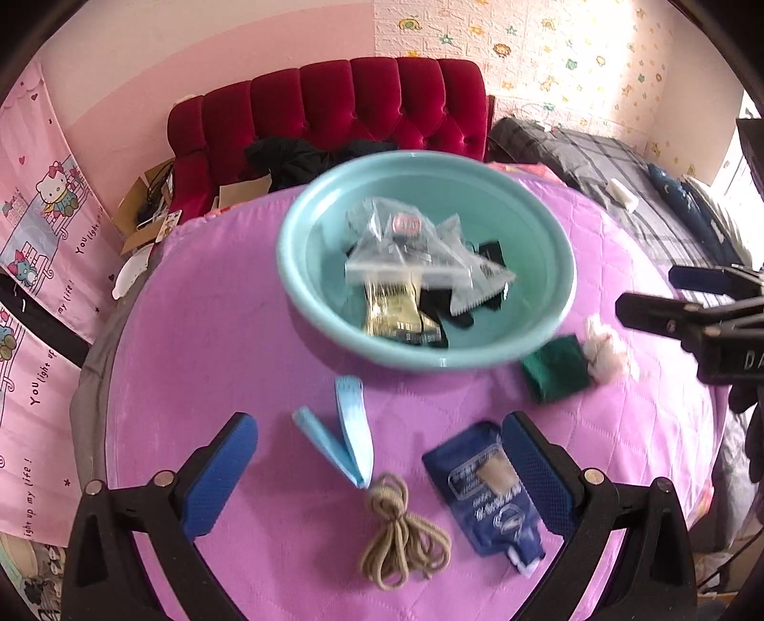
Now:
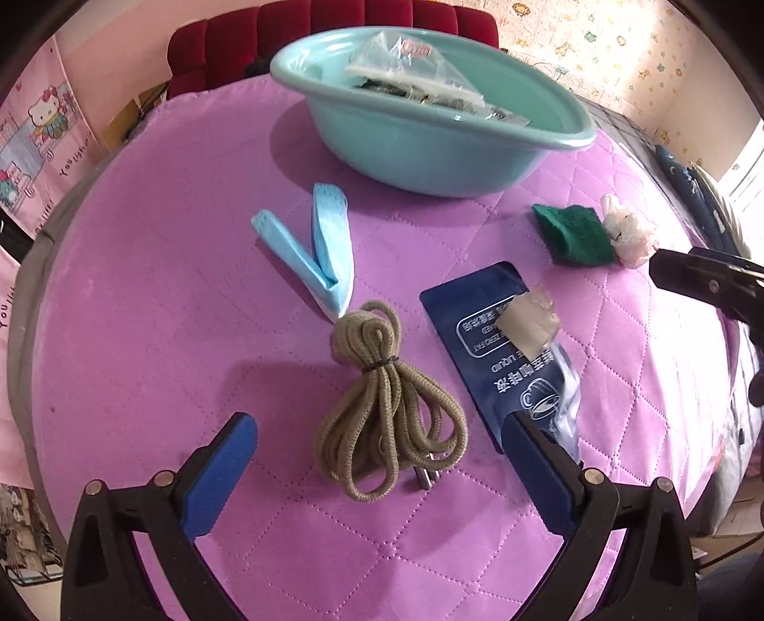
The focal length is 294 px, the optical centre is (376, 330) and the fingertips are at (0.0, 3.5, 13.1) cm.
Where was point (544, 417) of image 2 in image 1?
[510, 531]
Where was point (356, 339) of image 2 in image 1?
[378, 508]
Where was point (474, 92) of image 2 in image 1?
[462, 268]
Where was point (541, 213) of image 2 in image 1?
[524, 363]
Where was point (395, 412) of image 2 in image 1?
[405, 545]
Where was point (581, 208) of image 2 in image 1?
[563, 340]
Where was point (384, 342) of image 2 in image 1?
[397, 510]
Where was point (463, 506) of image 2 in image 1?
[454, 587]
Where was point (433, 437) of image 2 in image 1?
[430, 555]
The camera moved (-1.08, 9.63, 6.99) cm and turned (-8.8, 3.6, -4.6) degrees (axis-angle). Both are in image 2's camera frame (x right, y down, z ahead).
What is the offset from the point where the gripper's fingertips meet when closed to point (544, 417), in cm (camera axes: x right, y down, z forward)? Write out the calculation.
Match in image 1: (510, 531)
Lens distortion: too large to triangulate
Depth: about 15.0 cm
Right of the camera: about 10.0 cm
Down from the camera: about 5.2 cm
From the fingertips = (right, down, depth) - fingertips = (10.0, 5.2, 15.0) - (0.0, 3.5, 13.1) = (10.0, 1.7, 1.9) cm
Would closing now pinch that exact spot? no
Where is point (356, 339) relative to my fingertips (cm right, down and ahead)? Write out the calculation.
Match in image 1: (378, 508)
Lens distortion: too large to triangulate
Depth: about 13.8 cm
Right of the camera = (x - centre x) * depth / focal length = (356 - 376) * 13.8 / 294 = -0.9 cm
Down from the camera = (y - centre y) * depth / focal length = (339 - 330) * 13.8 / 294 = 0.4 cm
From the fingertips = (right, down, depth) - fingertips = (-0.9, 0.4, 13.8) - (0.0, 3.5, 13.1) = (-0.9, -3.1, 0.7) cm
Would closing now pinch that exact spot? no
